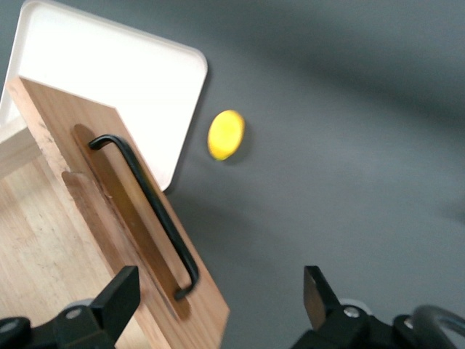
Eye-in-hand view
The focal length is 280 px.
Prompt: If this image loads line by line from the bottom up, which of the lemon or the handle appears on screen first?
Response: The handle.

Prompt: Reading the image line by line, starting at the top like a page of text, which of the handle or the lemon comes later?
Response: The handle.

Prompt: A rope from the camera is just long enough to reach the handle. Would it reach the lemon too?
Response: No.

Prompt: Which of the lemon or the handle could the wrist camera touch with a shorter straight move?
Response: The handle.

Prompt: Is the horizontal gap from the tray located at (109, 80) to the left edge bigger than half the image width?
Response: No.

